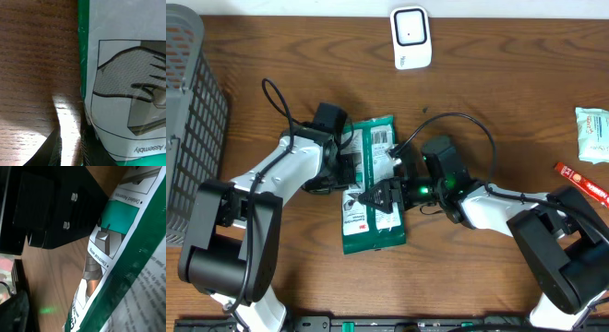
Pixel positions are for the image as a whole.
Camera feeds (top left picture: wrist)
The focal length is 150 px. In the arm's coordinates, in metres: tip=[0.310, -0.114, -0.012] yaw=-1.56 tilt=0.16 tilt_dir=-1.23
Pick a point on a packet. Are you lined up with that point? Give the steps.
Packet: pixel (144, 92)
Spot straight below the gripper: (69, 134)
Offset right in the image ≈ 0.028 m
Offset up in the image ≈ 0.041 m
Image right, in the arm's axes = (cos(yaw), sin(yaw)) = (cos(-1.56), sin(-1.56)) = (0.011, -1.000)
Image up, in the arm's axes = (-sin(yaw), cos(yaw)) = (1.000, 0.011)
Move = offset right * image right + offset up * image up = 0.028 * (0.011, -1.000) + 0.041 * (1.000, 0.011) = (0.041, -0.028) m
Goal = tip + move = (0.310, -0.114) + (0.041, -0.028) = (0.351, -0.142) m
Distance to move = sqrt(0.041^2 + (-0.028)^2) = 0.050 m
Lined up (within 0.02 m)? 0.050 >= 0.02, so no
